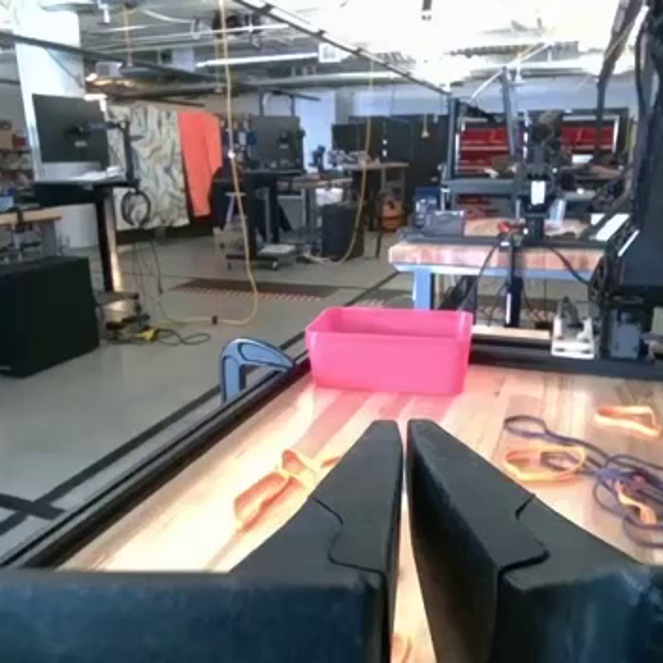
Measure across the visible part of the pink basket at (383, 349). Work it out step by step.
Actual span ~ 17.4 cm
Edges: (307, 347), (467, 353)
Span in pixels = sqrt((467 - 307)**2 + (353 - 347)**2) = 160 px
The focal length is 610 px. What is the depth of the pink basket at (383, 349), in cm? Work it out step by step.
Depth = focal length * actual span / span in pixels = 610 * 17.4 / 160 = 66.3 cm
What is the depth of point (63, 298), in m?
3.51
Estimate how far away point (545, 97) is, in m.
4.67
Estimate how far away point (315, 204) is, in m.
5.48
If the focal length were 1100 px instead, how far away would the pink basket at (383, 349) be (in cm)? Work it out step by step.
Depth = focal length * actual span / span in pixels = 1100 * 17.4 / 160 = 119.6 cm
